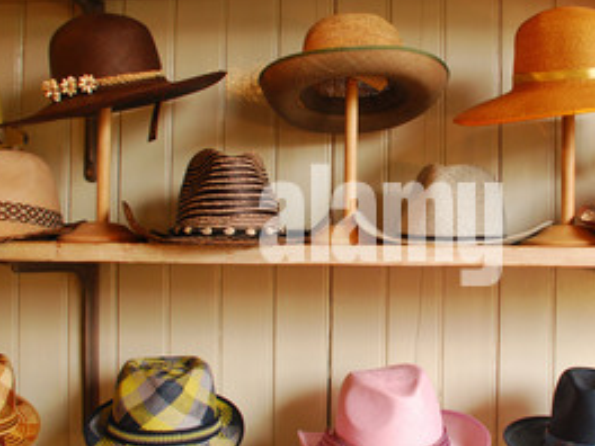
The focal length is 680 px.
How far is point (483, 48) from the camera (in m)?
1.220
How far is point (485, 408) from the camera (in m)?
1.219
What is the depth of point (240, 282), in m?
1.244
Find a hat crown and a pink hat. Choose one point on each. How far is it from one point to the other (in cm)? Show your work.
Hat crown: pixel (388, 411), depth ≈ 102.6 cm
Pink hat: pixel (397, 438), depth ≈ 102.2 cm
Difference in the image plane ≈ 4.2 cm
Depth difference = 102.6 - 102.2 = 0.4 cm
Straight-line distance = √(difference in the image plane² + depth difference²) = √(4.2² + 0.4²) = 4.2 cm
